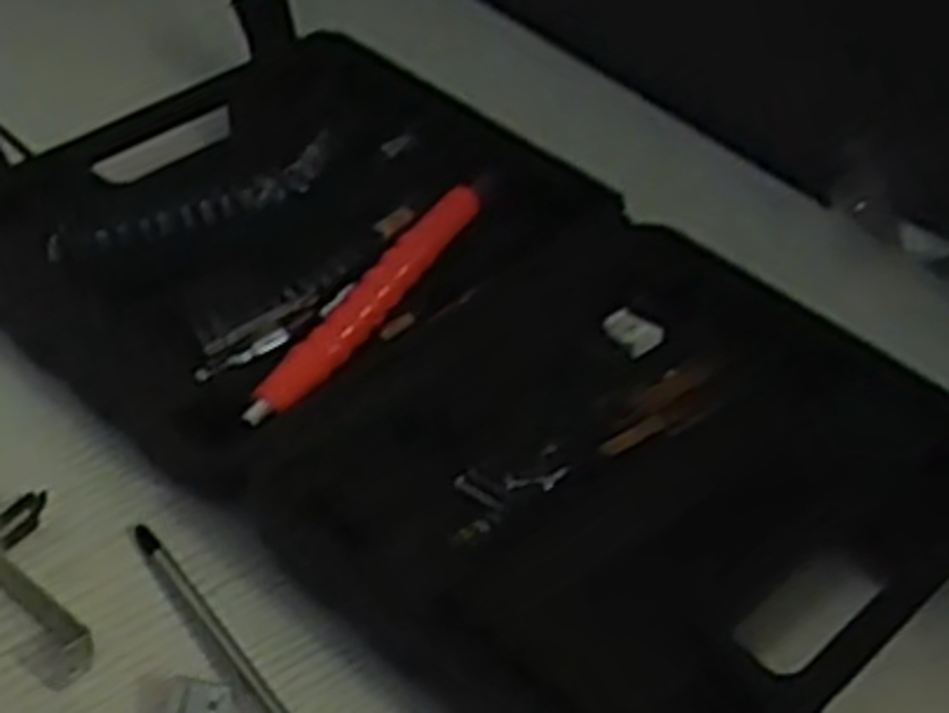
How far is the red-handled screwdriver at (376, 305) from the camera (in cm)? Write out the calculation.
Edges: (480, 189), (250, 424)
Physical span parallel to the image plane ≈ 11.4 cm
Apparent span = sqrt((480 - 250)^2 + (424 - 189)^2) = 329 px
Focal length ≈ 1360 px
Distance = focal length * physical span / apparent span = 1360 * 11.4 / 329 = 47.1 cm
